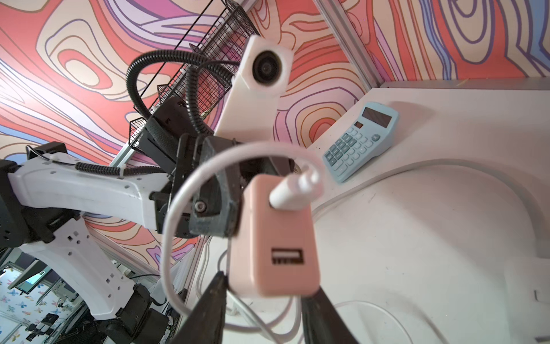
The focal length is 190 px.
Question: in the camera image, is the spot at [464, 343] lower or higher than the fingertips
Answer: lower

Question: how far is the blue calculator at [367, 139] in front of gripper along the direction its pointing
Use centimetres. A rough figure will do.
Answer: 28 cm

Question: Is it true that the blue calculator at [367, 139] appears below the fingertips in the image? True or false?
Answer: false

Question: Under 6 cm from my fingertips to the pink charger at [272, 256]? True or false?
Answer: true

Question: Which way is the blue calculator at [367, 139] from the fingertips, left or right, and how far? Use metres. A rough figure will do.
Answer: right 0.18 m

